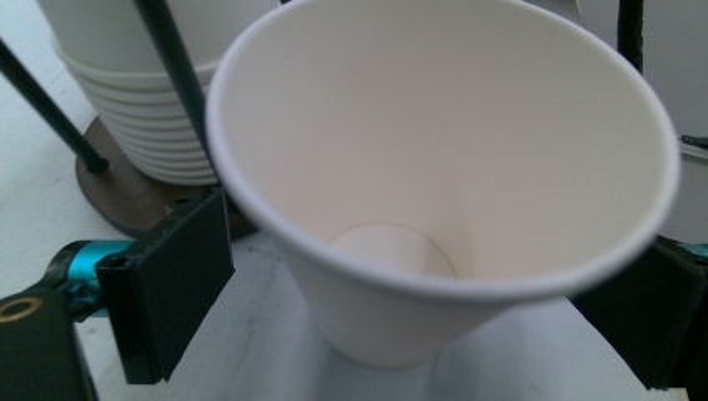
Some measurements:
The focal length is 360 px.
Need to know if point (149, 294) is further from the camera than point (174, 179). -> No.
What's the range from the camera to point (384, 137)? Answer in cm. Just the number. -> 11.3
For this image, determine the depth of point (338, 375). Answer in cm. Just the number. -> 11.8
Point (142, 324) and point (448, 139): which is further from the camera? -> point (448, 139)
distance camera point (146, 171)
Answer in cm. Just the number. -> 14.2
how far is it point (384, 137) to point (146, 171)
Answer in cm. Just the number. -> 9.6
